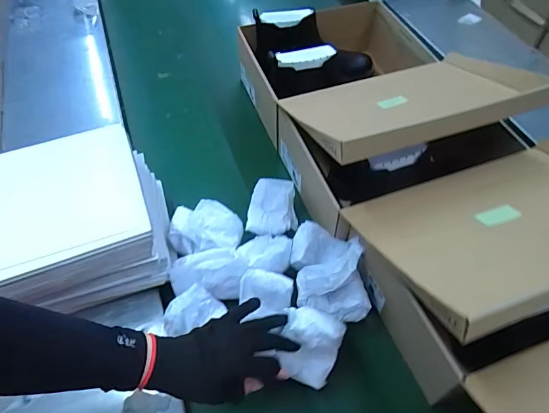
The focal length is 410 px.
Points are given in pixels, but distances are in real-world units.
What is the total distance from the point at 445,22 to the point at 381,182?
800mm

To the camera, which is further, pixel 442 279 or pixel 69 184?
pixel 69 184

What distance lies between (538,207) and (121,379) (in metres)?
0.536

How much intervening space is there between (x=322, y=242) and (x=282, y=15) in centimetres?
48.0

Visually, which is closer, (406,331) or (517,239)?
(517,239)

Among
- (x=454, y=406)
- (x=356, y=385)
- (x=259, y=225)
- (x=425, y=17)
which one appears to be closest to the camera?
(x=454, y=406)

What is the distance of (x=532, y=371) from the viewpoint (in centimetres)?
45.7

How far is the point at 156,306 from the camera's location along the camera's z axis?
0.615 m

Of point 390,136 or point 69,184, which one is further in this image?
point 69,184

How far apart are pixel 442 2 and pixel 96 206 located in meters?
1.134

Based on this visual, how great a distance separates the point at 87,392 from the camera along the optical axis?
0.555 m

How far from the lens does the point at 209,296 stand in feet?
1.905

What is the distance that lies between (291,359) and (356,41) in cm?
74.6

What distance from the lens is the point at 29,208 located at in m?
0.704

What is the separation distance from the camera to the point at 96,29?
118.4 cm

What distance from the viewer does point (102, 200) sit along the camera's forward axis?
0.734 m

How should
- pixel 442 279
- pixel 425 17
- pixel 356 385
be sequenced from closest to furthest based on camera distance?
pixel 442 279
pixel 356 385
pixel 425 17

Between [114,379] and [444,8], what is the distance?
131.9 cm

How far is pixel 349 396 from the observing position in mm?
580

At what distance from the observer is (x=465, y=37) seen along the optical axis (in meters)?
1.308

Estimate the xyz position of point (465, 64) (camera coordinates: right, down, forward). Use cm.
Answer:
(35.3, -26.2, 76.1)

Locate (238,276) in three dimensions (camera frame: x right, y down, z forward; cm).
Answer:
(-5.1, 10.0, 58.9)

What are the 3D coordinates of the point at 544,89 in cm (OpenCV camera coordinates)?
(37.5, -16.3, 57.2)
